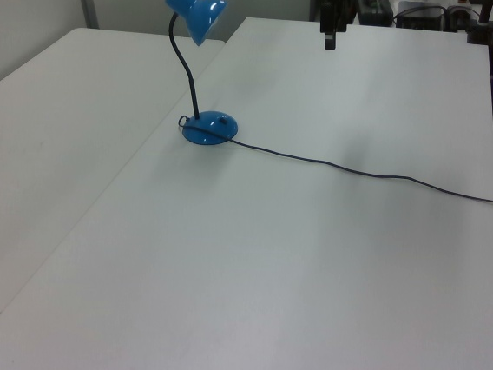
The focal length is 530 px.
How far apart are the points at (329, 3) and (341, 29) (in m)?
0.136
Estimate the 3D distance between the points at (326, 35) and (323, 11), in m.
0.056
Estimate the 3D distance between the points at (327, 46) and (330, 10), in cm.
8.3
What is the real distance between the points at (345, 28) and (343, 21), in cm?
1.6
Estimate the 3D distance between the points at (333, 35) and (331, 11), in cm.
6.1
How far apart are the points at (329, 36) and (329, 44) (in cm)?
2.0
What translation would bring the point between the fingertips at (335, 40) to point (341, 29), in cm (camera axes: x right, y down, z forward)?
1.9, -3.1, 2.6
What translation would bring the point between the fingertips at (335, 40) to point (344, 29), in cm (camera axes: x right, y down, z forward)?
2.5, -2.9, 2.5
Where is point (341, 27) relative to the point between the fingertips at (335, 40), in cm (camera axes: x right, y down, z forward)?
1.9, -3.4, 2.4
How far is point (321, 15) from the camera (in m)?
1.049
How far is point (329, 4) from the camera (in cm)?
103.7
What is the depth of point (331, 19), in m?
1.044
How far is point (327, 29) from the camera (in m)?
1.061
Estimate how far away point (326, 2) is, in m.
1.061
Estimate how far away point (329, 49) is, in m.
1.107
